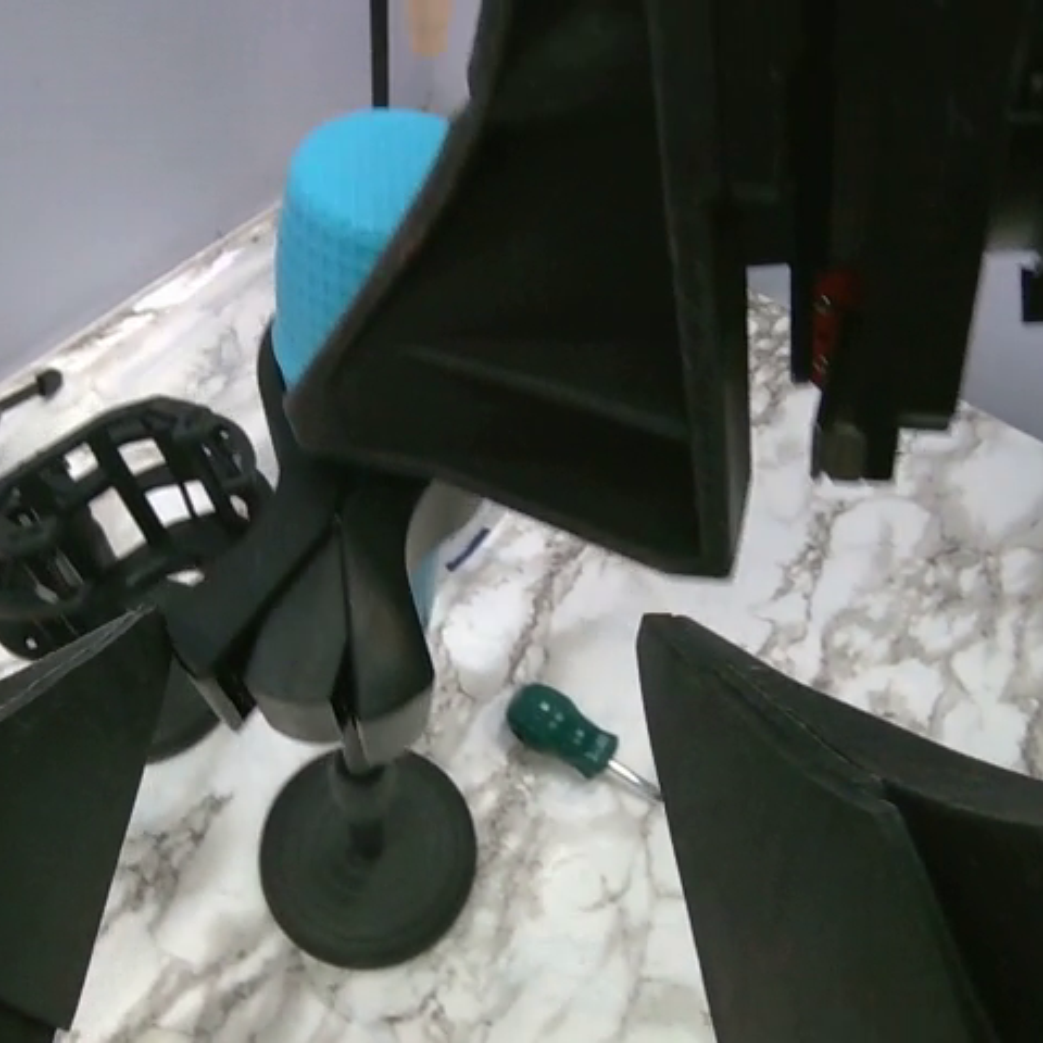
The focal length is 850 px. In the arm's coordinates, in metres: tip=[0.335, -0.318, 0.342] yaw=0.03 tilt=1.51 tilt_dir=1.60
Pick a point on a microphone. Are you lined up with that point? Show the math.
Microphone: pixel (357, 207)
Going straight down, the gripper lands at: (408, 639)
Gap right in the image ≈ -0.010 m
Gap up in the image ≈ 0.043 m
Image right, in the arm's axes = (cos(yaw), sin(yaw)) = (cos(0.03), sin(0.03)) = (1.000, 0.030)
Image up, in the arm's axes = (-sin(yaw), cos(yaw)) = (-0.030, 1.000)
Move = gap right × image right + gap up × image up = -0.010 × (1.000, 0.030) + 0.043 × (-0.030, 1.000) = (-0.011, 0.043) m
Target = tip + move = (0.335, -0.318) + (-0.011, 0.043) = (0.324, -0.275) m
Distance to move = √((-0.011)² + 0.043²) = 0.044 m
Lined up (within 0.02 m)? 0.044 ≥ 0.02, so no
